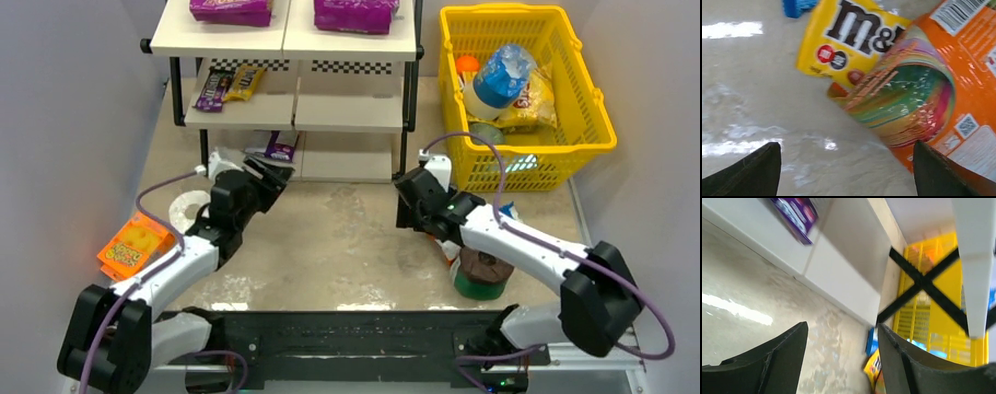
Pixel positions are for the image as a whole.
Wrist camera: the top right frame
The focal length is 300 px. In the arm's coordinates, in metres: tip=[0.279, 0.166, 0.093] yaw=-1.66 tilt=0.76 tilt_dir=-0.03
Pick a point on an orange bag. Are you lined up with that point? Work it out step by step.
Orange bag: pixel (966, 92)
Going straight down, the gripper lands at: (853, 124)
Gap right in the picture ≈ 0.066 m
Gap up in the picture ≈ 0.027 m
Picture right, in the arm's axes = (cos(yaw), sin(yaw)) = (cos(-1.66), sin(-1.66)) = (-0.089, -0.996)
Picture up, in the arm's axes = (-sin(yaw), cos(yaw)) = (0.996, -0.089)
Move = gap right × picture right + gap up × picture up = 0.066 × (-0.089, -0.996) + 0.027 × (0.996, -0.089) = (0.021, -0.068) m
Target = tip + move = (0.279, 0.166) + (0.021, -0.068) = (0.300, 0.098) m
Length of the move = √(0.021² + (-0.068)²) = 0.071 m
Lined up (within 0.02 m)? 0.071 ≥ 0.02, so no
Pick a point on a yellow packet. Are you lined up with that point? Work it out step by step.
Yellow packet: pixel (846, 31)
Going straight down, the gripper lands at: (853, 124)
Gap right in the picture ≈ -0.003 m
Gap up in the picture ≈ 0.065 m
Picture right, in the arm's axes = (cos(yaw), sin(yaw)) = (cos(-1.66), sin(-1.66)) = (-0.089, -0.996)
Picture up, in the arm's axes = (-sin(yaw), cos(yaw)) = (0.996, -0.089)
Move = gap right × picture right + gap up × picture up = -0.003 × (-0.089, -0.996) + 0.065 × (0.996, -0.089) = (0.065, -0.003) m
Target = tip + move = (0.279, 0.166) + (0.065, -0.003) = (0.344, 0.163) m
Length of the move = √(0.065² + (-0.003)²) = 0.065 m
Lined up (within 0.02 m)? 0.065 ≥ 0.02, so no
